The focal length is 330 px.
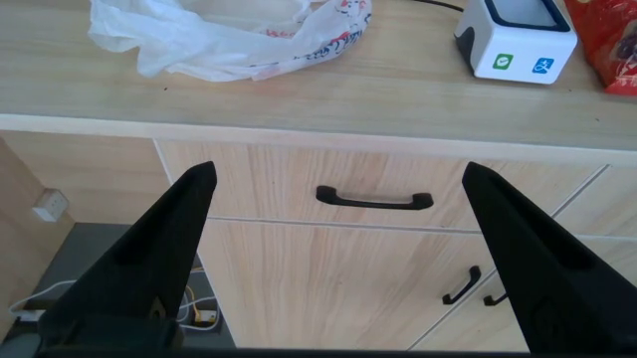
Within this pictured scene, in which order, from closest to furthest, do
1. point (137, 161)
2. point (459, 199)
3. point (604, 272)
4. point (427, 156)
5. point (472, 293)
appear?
point (604, 272)
point (427, 156)
point (459, 199)
point (472, 293)
point (137, 161)

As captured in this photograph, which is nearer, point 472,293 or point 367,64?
point 367,64

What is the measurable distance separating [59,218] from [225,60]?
1.18 meters

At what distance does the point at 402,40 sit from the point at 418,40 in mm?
22

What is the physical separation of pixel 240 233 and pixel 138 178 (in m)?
0.78

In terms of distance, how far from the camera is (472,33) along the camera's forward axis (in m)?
0.39

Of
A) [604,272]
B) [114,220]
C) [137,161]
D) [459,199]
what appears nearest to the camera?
[604,272]

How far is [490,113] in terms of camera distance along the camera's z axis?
338 millimetres

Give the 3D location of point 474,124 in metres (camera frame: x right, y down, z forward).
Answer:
(0.154, -0.062, 0.324)

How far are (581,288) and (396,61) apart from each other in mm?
363

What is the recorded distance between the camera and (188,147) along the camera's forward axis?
0.31 metres

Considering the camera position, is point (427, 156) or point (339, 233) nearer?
point (427, 156)

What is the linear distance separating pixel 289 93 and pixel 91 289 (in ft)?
0.94

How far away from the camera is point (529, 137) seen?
319mm

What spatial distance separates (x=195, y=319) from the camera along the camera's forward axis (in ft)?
3.52

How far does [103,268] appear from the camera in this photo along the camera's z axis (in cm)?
7.6

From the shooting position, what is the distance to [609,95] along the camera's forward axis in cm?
37.9

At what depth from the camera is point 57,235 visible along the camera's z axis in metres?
1.13

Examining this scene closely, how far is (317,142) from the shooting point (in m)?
0.30

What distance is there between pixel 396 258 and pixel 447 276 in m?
0.11

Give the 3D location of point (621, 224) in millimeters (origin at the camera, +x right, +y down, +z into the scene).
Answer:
(382, 46, 415)

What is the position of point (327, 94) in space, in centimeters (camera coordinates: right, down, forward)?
(0.9, -9.5, 33.7)

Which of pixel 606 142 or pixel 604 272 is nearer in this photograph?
pixel 604 272
